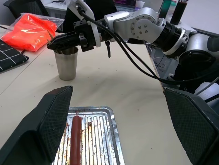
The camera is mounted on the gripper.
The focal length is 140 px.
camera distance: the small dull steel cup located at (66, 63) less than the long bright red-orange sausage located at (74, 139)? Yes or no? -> no
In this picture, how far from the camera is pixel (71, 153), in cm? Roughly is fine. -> 21 cm.
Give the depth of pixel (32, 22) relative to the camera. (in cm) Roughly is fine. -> Approximately 55 cm.
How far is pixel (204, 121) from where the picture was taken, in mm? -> 61 mm, roughly.
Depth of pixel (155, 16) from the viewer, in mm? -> 285 mm from the camera.
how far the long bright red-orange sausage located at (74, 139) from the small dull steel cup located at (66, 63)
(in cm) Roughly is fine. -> ~18 cm
